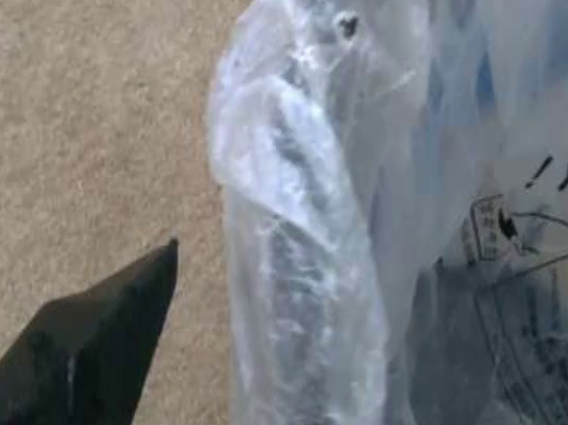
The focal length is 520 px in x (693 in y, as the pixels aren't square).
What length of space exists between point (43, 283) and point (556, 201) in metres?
0.290

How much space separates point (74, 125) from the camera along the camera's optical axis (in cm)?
36.0

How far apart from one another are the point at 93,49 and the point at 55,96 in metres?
0.035

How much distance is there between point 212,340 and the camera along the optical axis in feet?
1.036

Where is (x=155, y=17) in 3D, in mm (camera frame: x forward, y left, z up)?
(385, 87, 101)

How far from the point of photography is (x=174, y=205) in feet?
1.125

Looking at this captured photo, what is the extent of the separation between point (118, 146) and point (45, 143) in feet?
0.151

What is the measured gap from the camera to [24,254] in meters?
0.335

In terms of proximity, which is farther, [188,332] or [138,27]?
[138,27]

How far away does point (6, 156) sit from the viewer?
1.164 feet

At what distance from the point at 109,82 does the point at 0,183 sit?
0.083 meters

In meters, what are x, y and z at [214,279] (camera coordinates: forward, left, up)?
(0.327, 0.041, -0.031)

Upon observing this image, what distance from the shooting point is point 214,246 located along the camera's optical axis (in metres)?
0.334

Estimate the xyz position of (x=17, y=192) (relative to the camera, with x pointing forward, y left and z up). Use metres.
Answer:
(0.347, 0.165, 0.008)

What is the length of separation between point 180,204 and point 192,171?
1.8cm

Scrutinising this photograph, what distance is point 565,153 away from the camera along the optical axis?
21.6 centimetres

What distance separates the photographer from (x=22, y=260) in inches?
13.13

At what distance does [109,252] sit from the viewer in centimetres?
33.5

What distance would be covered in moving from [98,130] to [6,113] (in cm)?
6.0
